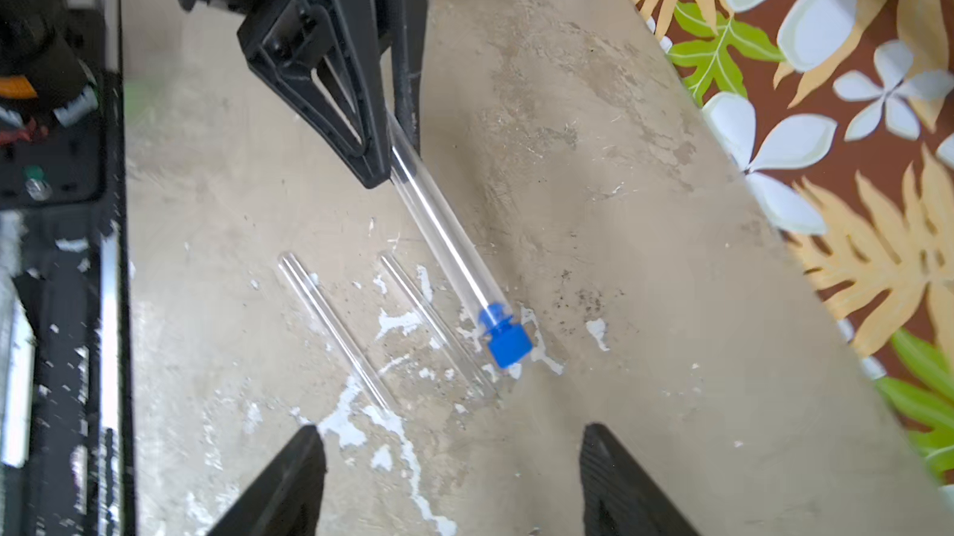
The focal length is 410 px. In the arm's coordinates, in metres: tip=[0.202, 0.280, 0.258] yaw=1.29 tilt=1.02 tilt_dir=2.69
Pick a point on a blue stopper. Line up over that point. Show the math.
Blue stopper: at (502, 335)
Spot straight below the gripper: (362, 464)
Error right in the image: about 0.025 m
Error up in the image: about 0.035 m
Image right, in the arm's axes = (cos(yaw), sin(yaw)) = (cos(1.29), sin(1.29)) = (0.277, 0.961)
Image up, in the arm's axes = (-sin(yaw), cos(yaw)) = (-0.961, 0.277)
Move = error right * image right + error up * image up = 0.025 * (0.277, 0.961) + 0.035 * (-0.961, 0.277) = (-0.027, 0.034) m
Target = tip + move = (0.202, 0.280) + (-0.027, 0.034) = (0.175, 0.314) m
Distance to move = sqrt((-0.027)^2 + 0.034^2) = 0.043 m
Lined up before the move (within 0.02 m)? 0.043 >= 0.02, so no
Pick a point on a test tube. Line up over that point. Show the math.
Test tube: at (442, 232)
Spot straight below the gripper: (362, 464)
Error right in the image: about 0.002 m
Error up in the image: about 0.068 m
Image right, in the arm's axes = (cos(yaw), sin(yaw)) = (cos(1.29), sin(1.29)) = (0.277, 0.961)
Image up, in the arm's axes = (-sin(yaw), cos(yaw)) = (-0.961, 0.277)
Move = error right * image right + error up * image up = 0.002 * (0.277, 0.961) + 0.068 * (-0.961, 0.277) = (-0.065, 0.021) m
Target = tip + move = (0.202, 0.280) + (-0.065, 0.021) = (0.137, 0.301) m
Distance to move = sqrt((-0.065)^2 + 0.021^2) = 0.068 m
Lined up before the move (within 0.02 m)? 0.068 >= 0.02, so no
